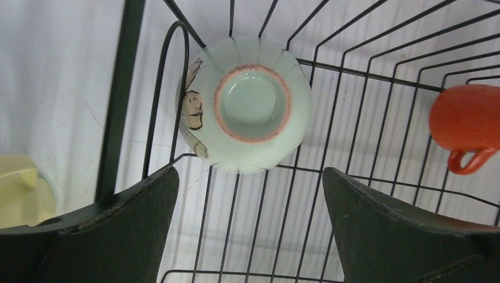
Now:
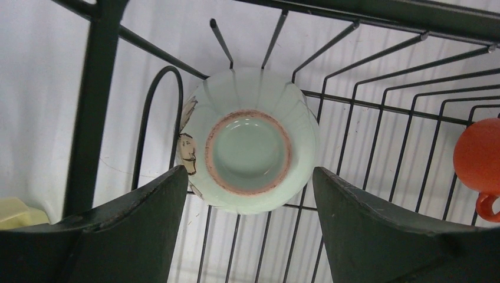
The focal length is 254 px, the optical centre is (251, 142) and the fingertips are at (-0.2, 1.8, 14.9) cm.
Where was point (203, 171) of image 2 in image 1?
[210, 123]
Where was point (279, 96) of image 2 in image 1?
[278, 57]
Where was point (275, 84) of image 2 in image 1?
[272, 48]
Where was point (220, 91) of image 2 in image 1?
[223, 52]
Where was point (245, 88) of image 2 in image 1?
[247, 49]
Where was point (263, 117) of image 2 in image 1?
[266, 70]
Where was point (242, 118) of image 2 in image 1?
[247, 72]
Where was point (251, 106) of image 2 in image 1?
[254, 62]
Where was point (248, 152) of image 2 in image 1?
[252, 103]
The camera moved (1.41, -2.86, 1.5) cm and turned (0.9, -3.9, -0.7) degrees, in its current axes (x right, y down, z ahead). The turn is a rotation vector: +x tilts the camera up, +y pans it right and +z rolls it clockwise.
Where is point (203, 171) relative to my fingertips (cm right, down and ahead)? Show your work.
In image 1: (210, 123)
Lens distortion: small
With the camera's turn undone = (210, 123) rotated by (-0.9, 3.9, 0.7) degrees = (228, 127)
Disparity in y = 127 − 171 = -44 px
Pixels from centre = 127 − 142 = -15 px
Depth = (focal length × move down − pixels from centre × move ahead) / disparity = (254 × (-2.86) − (-15) × 1.5) / (-44) = (-726.44 − (-22.5)) / (-44) = -703.94 / (-44) = 16.0 cm
Right of the camera = (x − centre x) × depth / focal length = (203 − 251) × 16.0 / 254 = -3.0 cm
Down from the camera = (y − centre y) × depth / focal length = (171 − 142) × 16.0 / 254 = 1.8 cm
From the fingertips = (right, down, depth) − fingertips = (-3.0, 1.8, 16.0) − (-0.2, 1.8, 14.9) = (-2.8, 0.0, 1.1) cm
Between the fingers? maybe
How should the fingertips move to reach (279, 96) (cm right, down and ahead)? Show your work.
In image 1: (278, 57)
Lens distortion: small
With the camera's turn undone = (278, 57) rotated by (-0.9, 3.9, 0.7) degrees = (296, 61)
Disparity in y = 61 − 96 = -35 px
Pixels from centre = 61 − 142 = -81 px
Depth = (focal length × move down − pixels from centre × move ahead) / disparity = (254 × (-2.86) − (-81) × 1.5) / (-35) = (-726.44 − (-121.5)) / (-35) = -604.94 / (-35) = 17.3 cm
Right of the camera = (x − centre x) × depth / focal length = (279 − 251) × 17.3 / 254 = 1.9 cm
Down from the camera = (y − centre y) × depth / focal length = (96 − 142) × 17.3 / 254 = -3.1 cm
From the fingertips = (right, down, depth) − fingertips = (1.9, -3.1, 17.3) − (-0.2, 1.8, 14.9) = (2.1, -4.9, 2.4) cm
Between the fingers? no
